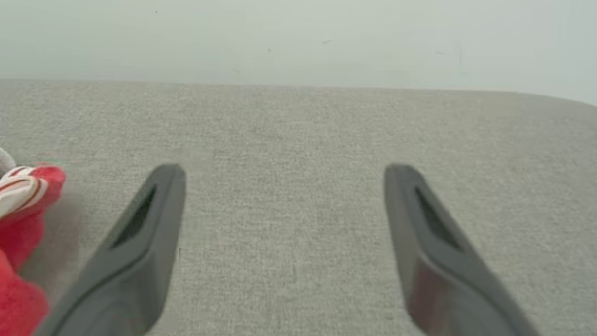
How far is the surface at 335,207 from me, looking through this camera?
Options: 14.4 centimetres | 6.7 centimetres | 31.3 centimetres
31.3 centimetres
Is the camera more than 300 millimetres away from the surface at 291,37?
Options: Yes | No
Yes
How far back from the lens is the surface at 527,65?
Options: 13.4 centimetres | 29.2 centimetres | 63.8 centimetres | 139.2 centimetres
63.8 centimetres
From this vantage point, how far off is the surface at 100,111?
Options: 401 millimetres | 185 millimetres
401 millimetres
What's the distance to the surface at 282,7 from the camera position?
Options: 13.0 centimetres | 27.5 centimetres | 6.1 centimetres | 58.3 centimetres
58.3 centimetres
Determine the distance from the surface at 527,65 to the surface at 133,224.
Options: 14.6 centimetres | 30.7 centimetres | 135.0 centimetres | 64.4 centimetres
64.4 centimetres
